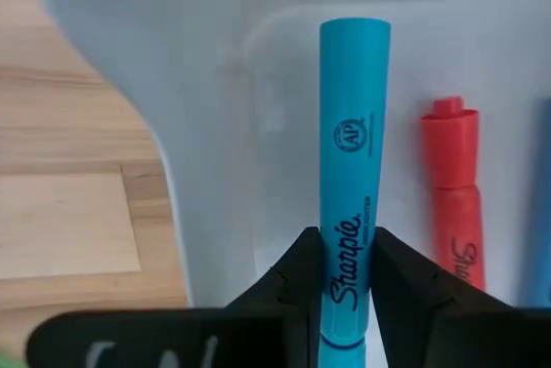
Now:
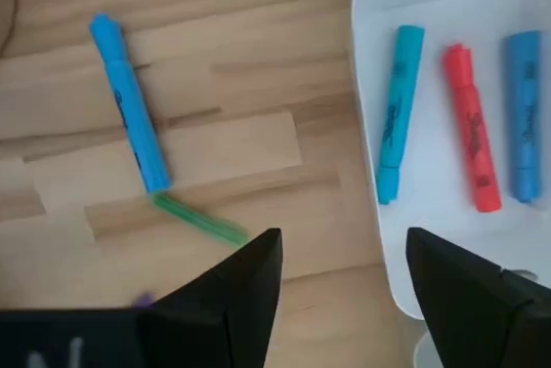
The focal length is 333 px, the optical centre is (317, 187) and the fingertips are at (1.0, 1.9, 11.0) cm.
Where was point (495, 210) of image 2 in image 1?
out of view
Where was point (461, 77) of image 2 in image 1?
[454, 169]
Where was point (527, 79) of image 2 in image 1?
out of view
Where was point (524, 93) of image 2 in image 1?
out of view
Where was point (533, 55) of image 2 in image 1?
out of view
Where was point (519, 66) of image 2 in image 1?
out of view
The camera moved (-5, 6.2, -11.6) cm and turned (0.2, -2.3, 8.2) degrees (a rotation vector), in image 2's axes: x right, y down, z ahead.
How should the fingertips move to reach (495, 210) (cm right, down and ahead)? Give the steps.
In image 1: out of view, so can't triangulate
Depth: about 24.4 cm
Right of the camera: about 13.2 cm
Down from the camera: about 1.7 cm
Offset = (right, down, depth) - fingertips = (13.2, 1.7, 24.4) - (1.0, 1.9, 11.0) = (12.2, -0.2, 13.4) cm
Would the fingertips close on that exact spot? no
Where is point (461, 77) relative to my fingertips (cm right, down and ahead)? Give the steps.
In image 1: (454, 169)
Lens distortion: small
Corrected for the turn = (454, 169) rotated by (-0.2, 2.3, -8.2) degrees = (466, 149)
Disparity in y = 149 - 77 = 72 px
Pixels from centre = 149 - 187 = -38 px
Depth = (focal length * move down - pixels from centre * move ahead) / disparity = (333 * 6.2 - (-38) * (-11.6)) / 72 = (2064.6 - 440.8) / 72 = 1623.8 / 72 = 22.6 cm
Right of the camera = (x - centre x) * depth / focal length = (461 - 317) * 22.6 / 333 = 9.8 cm
Down from the camera = (y - centre y) * depth / focal length = (77 - 187) * 22.6 / 333 = -7.5 cm
Offset = (right, down, depth) - fingertips = (9.8, -7.5, 22.6) - (1.0, 1.9, 11.0) = (8.8, -9.4, 11.6) cm
Would the fingertips close on that exact spot? no
